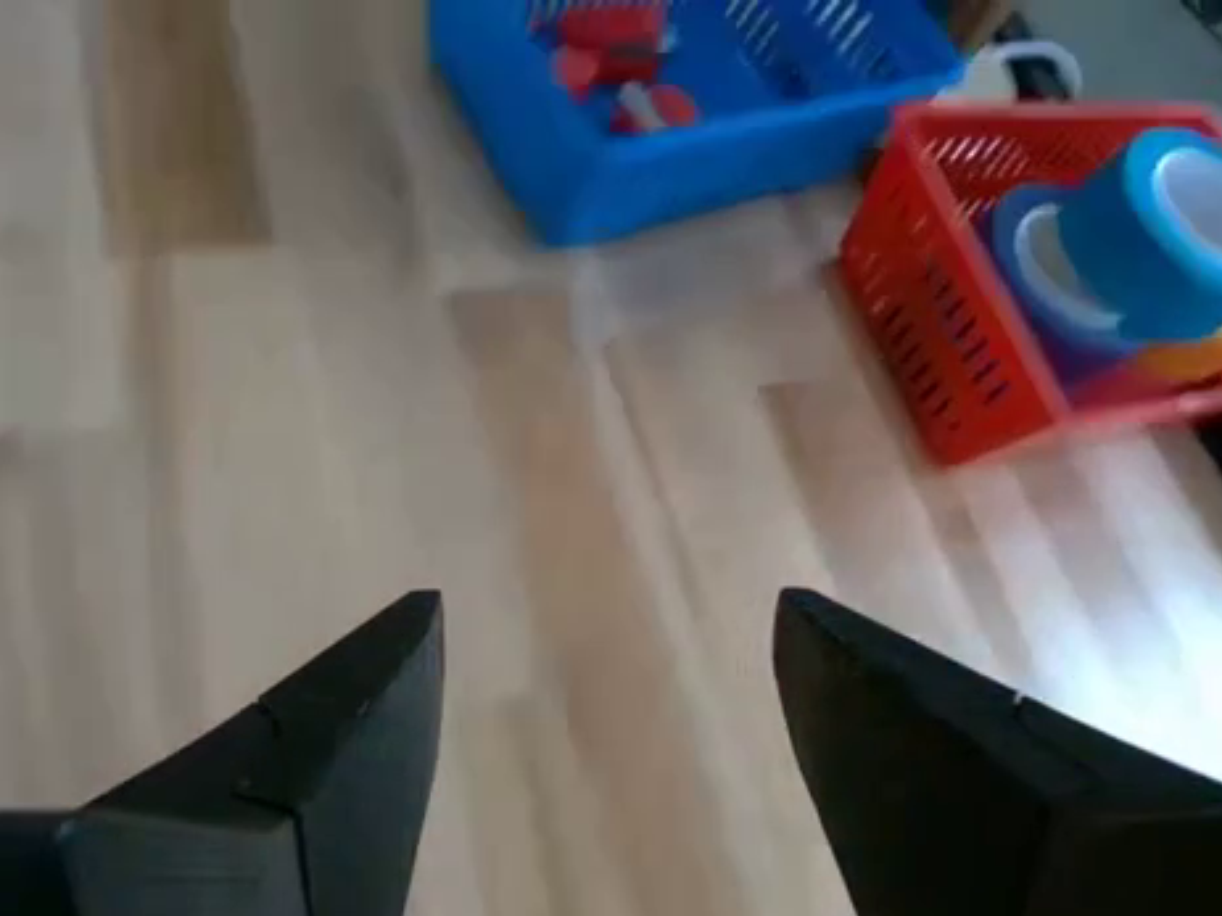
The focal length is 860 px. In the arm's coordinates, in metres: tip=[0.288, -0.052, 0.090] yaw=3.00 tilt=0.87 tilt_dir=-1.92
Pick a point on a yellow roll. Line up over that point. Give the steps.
Yellow roll: pixel (1173, 360)
Spot straight below the gripper: (478, 757)
Offset right in the picture ≈ 0.218 m
Offset up in the picture ≈ 0.129 m
Picture right, in the arm's axes = (cos(yaw), sin(yaw)) = (cos(3.00), sin(3.00)) = (-0.990, 0.141)
Picture up, in the arm's axes = (-sin(yaw), cos(yaw)) = (-0.141, -0.990)
Move = offset right × picture right + offset up × picture up = 0.218 × (-0.990, 0.141) + 0.129 × (-0.141, -0.990) = (-0.234, -0.097) m
Target = tip + move = (0.288, -0.052) + (-0.234, -0.097) = (0.054, -0.149) m
Length of the move = √((-0.234)² + (-0.097)²) = 0.253 m
Lined up to begin with (within 0.02 m)? 0.253 ≥ 0.02, so no
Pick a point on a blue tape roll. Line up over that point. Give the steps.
Blue tape roll: pixel (1178, 236)
Spot straight below the gripper: (478, 757)
Offset right in the picture ≈ 0.178 m
Offset up in the picture ≈ 0.134 m
Picture right, in the arm's axes = (cos(yaw), sin(yaw)) = (cos(3.00), sin(3.00)) = (-0.990, 0.141)
Picture up, in the arm's axes = (-sin(yaw), cos(yaw)) = (-0.141, -0.990)
Move = offset right × picture right + offset up × picture up = 0.178 × (-0.990, 0.141) + 0.134 × (-0.141, -0.990) = (-0.195, -0.108) m
Target = tip + move = (0.288, -0.052) + (-0.195, -0.108) = (0.093, -0.160) m
Length of the move = √((-0.195)² + (-0.108)²) = 0.223 m
Lined up to begin with (within 0.02 m)? 0.223 ≥ 0.02, so no
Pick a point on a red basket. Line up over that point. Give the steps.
Red basket: pixel (967, 149)
Spot straight below the gripper: (478, 757)
Offset right in the picture ≈ 0.148 m
Offset up in the picture ≈ 0.194 m
Picture right, in the arm's axes = (cos(yaw), sin(yaw)) = (cos(3.00), sin(3.00)) = (-0.990, 0.141)
Picture up, in the arm's axes = (-sin(yaw), cos(yaw)) = (-0.141, -0.990)
Move = offset right × picture right + offset up × picture up = 0.148 × (-0.990, 0.141) + 0.194 × (-0.141, -0.990) = (-0.174, -0.171) m
Target = tip + move = (0.288, -0.052) + (-0.174, -0.171) = (0.114, -0.223) m
Length of the move = √((-0.174)² + (-0.171)²) = 0.244 m
Lined up to begin with (within 0.02 m)? 0.244 ≥ 0.02, so no
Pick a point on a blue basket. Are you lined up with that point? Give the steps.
Blue basket: pixel (798, 67)
Spot straight below the gripper: (478, 757)
Offset right in the picture ≈ 0.107 m
Offset up in the picture ≈ 0.251 m
Picture right, in the arm's axes = (cos(yaw), sin(yaw)) = (cos(3.00), sin(3.00)) = (-0.990, 0.141)
Picture up, in the arm's axes = (-sin(yaw), cos(yaw)) = (-0.141, -0.990)
Move = offset right × picture right + offset up × picture up = 0.107 × (-0.990, 0.141) + 0.251 × (-0.141, -0.990) = (-0.141, -0.233) m
Target = tip + move = (0.288, -0.052) + (-0.141, -0.233) = (0.147, -0.285) m
Length of the move = √((-0.141)² + (-0.233)²) = 0.272 m
Lined up (within 0.02 m)? 0.272 ≥ 0.02, so no
